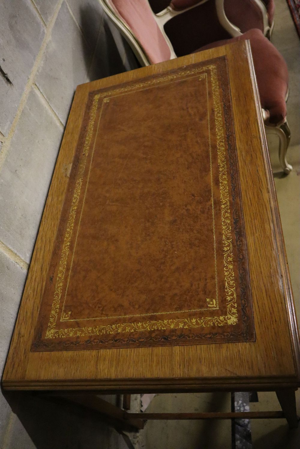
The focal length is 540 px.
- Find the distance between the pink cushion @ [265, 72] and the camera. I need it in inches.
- 98.5 inches.
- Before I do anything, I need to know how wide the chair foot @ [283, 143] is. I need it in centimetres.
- 5.0 centimetres.
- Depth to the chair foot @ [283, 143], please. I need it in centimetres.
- 268.0 centimetres.
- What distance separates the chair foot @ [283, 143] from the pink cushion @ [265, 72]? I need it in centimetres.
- 37.6 centimetres.
